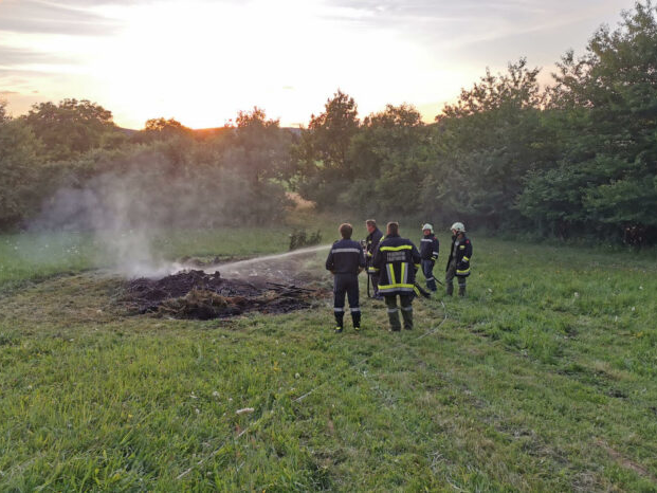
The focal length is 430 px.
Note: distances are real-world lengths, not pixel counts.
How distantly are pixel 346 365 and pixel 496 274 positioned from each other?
8364 millimetres

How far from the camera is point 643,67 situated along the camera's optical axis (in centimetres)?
1804

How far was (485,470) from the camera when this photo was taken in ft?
13.3

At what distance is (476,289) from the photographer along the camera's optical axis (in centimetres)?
1159

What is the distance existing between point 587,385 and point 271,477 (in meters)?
4.75

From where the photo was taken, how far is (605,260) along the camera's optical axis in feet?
55.7

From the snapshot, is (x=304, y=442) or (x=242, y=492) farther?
(x=304, y=442)

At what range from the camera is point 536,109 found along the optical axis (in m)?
25.2

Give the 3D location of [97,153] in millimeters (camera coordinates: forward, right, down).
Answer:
(28516, -15254, -6126)

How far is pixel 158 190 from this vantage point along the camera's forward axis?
28.2 metres

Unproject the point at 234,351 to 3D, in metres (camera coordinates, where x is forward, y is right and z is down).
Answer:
(6.97, -1.52, 1.70)

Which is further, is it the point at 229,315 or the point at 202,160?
the point at 202,160

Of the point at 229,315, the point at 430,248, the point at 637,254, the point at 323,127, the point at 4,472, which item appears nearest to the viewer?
the point at 4,472

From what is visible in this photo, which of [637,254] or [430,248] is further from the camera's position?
[637,254]

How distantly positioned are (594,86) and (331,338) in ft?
60.4

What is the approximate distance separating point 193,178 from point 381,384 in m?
27.0

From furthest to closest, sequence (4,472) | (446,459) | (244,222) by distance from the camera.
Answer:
1. (244,222)
2. (446,459)
3. (4,472)

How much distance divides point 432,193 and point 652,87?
1371 centimetres

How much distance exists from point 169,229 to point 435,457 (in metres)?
25.8

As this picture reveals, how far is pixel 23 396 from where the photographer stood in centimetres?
500

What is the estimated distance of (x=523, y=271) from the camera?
13704 millimetres

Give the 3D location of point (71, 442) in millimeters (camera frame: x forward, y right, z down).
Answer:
(4035, -2405, 1835)

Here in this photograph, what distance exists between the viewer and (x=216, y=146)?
36.9m
